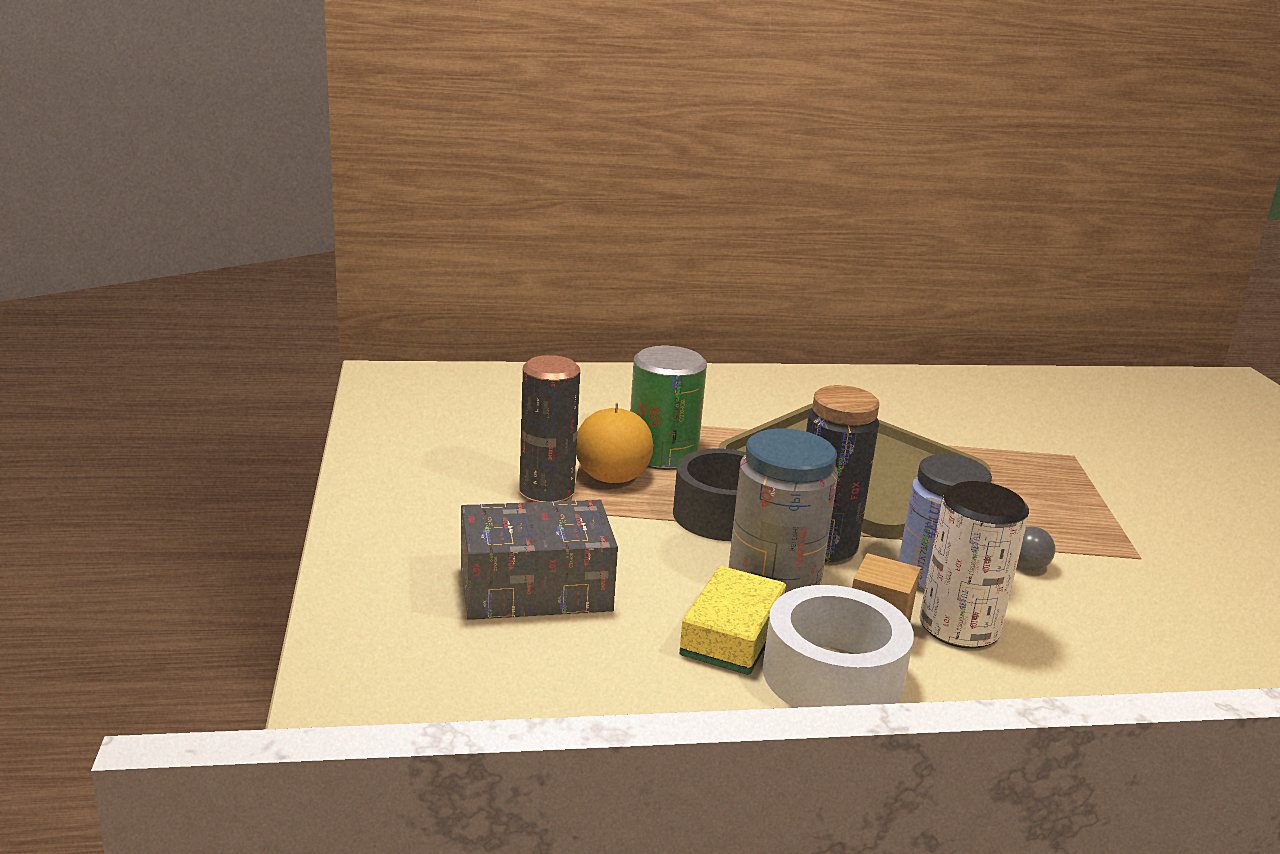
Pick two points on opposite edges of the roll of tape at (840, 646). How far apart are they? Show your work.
Real span ≈ 10.6 cm
Edge pixels: (765, 646), (911, 646)
Span in pixels = 911 − 765 = 146 px
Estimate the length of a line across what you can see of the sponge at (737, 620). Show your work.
Real span ≈ 6.1 cm
Edge pixels: (691, 607), (767, 629)
Span in pixels = √((767 − 691)² + (629 − 607)²) = 79 px
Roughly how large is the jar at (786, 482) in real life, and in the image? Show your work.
Real span ≈ 12.5 cm
Edge pixels: (772, 578), (795, 430)
Span in pixels = √((795 − 772)² + (578 − 430)²) = 150 px
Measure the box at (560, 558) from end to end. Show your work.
Real span ≈ 12.2 cm
Edge pixels: (461, 562), (616, 556)
Span in pixels = √((616 − 461)² + (562 − 556)²) = 155 px
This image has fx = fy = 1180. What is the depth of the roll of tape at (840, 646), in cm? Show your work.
Distance = focal length × real span ÷ span in pixels = 1180 × 10.6 ÷ 146 = 85.7 cm
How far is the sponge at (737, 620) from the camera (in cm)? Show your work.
Distance = focal length × real span ÷ span in pixels = 1180 × 6.1 ÷ 79 = 91.1 cm
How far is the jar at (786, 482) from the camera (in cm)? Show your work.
Distance = focal length × real span ÷ span in pixels = 1180 × 12.5 ÷ 150 = 98.3 cm
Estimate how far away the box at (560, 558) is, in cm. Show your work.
Distance = focal length × real span ÷ span in pixels = 1180 × 12.2 ÷ 155 = 92.9 cm
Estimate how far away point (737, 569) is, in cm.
100.3
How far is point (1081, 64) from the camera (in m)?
1.461
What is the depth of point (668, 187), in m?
1.451
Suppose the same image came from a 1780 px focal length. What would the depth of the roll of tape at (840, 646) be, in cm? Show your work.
Distance = focal length × real span ÷ span in pixels = 1780 × 10.6 ÷ 146 = 129.2 cm
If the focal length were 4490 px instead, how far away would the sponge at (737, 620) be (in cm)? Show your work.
Distance = focal length × real span ÷ span in pixels = 4490 × 6.1 ÷ 79 = 346.7 cm
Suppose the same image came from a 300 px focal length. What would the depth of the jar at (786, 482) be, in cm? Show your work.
Distance = focal length × real span ÷ span in pixels = 300 × 12.5 ÷ 150 = 25.0 cm
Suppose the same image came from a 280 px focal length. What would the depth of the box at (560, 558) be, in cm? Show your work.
Distance = focal length × real span ÷ span in pixels = 280 × 12.2 ÷ 155 = 22.0 cm
